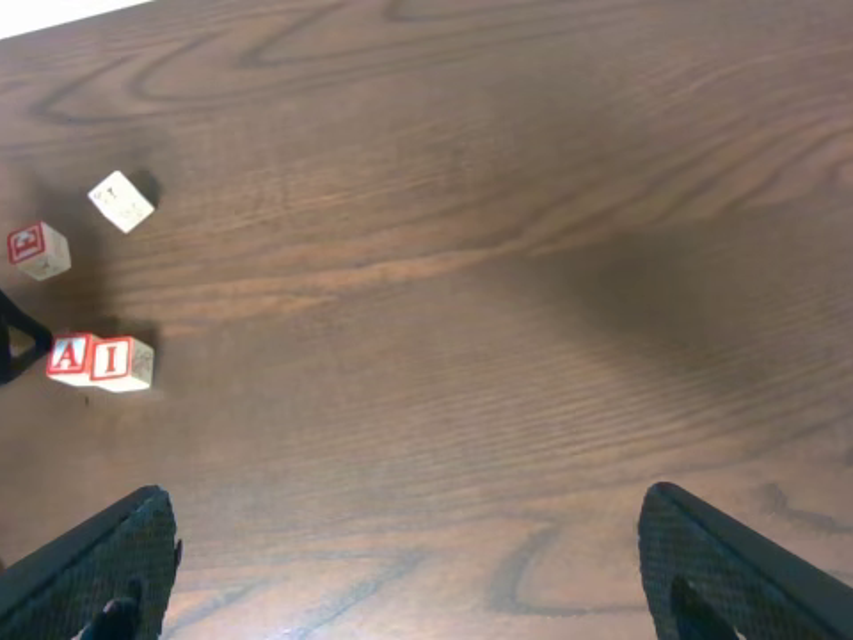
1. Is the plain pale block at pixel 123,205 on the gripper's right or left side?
Left.
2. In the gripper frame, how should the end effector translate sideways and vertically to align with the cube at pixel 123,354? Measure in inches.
Left by 8 in / down by 5 in.
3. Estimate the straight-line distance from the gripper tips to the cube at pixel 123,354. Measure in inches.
14 in.
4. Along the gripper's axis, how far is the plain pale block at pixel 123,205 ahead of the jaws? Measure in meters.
0.36 m.
